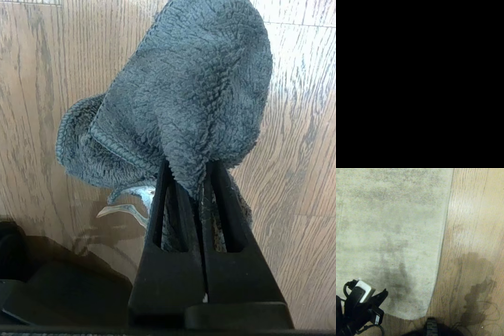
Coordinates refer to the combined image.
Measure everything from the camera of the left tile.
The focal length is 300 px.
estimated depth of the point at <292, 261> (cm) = 55
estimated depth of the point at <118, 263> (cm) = 56
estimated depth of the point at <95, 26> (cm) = 40
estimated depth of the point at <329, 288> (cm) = 58
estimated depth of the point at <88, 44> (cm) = 41
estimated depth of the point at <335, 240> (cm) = 53
